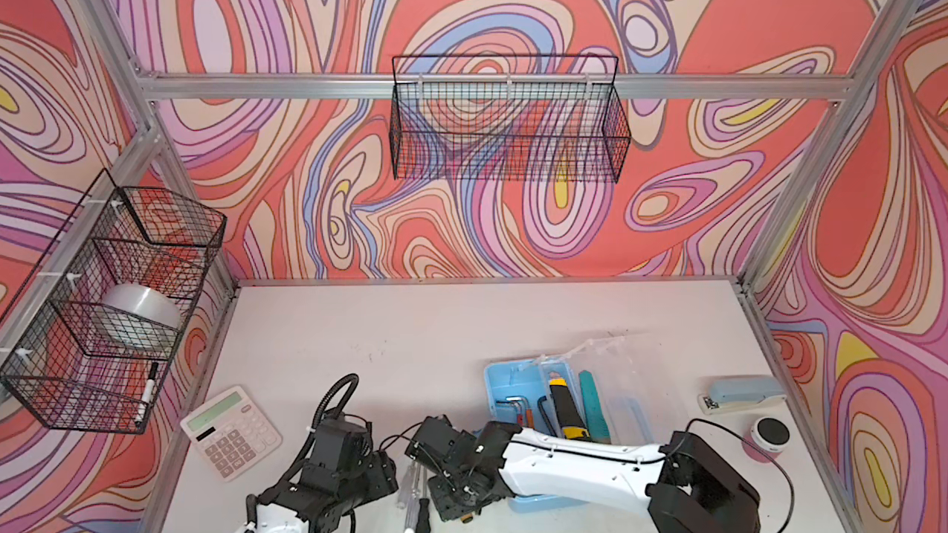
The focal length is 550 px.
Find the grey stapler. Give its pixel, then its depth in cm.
(728, 393), 98.4 cm
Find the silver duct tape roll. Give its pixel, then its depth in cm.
(143, 320), 71.1 cm
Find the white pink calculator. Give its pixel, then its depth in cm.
(234, 433), 96.5 cm
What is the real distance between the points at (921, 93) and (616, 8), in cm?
47.3
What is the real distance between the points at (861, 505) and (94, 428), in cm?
118.7
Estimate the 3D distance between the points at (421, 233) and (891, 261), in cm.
83.8
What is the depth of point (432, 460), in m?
0.687
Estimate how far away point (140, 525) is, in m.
0.931
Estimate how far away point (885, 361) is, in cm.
86.2
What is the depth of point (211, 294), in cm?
121.9
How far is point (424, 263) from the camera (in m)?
1.254
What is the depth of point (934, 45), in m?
0.794
